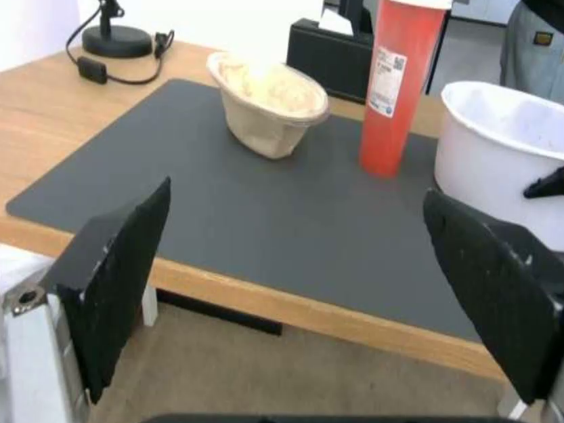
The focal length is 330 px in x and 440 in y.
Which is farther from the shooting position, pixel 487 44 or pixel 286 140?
pixel 487 44

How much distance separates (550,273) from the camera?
7.8 cm

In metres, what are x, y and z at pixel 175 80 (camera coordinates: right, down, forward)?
(-0.206, -0.189, 0.620)

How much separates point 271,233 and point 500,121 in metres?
0.423

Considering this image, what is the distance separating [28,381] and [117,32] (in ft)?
2.670

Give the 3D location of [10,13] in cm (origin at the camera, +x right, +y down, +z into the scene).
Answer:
(-72.6, -39.7, 83.3)

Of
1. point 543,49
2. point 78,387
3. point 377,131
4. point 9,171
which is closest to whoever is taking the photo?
point 78,387

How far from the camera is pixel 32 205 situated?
0.976 feet

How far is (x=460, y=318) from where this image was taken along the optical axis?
28.2 centimetres

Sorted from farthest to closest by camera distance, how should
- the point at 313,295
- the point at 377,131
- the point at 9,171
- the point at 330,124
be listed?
1. the point at 330,124
2. the point at 377,131
3. the point at 9,171
4. the point at 313,295

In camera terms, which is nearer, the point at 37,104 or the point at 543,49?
the point at 37,104

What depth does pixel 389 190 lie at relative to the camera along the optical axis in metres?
0.429

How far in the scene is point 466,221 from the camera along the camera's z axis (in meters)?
0.099

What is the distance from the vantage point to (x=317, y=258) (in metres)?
0.309

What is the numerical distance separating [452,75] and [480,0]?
469 millimetres

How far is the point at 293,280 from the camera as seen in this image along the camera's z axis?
0.285m

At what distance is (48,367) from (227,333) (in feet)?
4.143

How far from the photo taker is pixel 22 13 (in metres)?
0.857

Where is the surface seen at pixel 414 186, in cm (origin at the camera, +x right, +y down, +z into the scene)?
(17.8, -2.5, 44.7)

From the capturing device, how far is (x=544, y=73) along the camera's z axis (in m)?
1.096

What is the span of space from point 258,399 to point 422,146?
834mm

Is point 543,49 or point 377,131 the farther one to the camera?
point 543,49

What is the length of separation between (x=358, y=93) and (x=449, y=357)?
504 millimetres
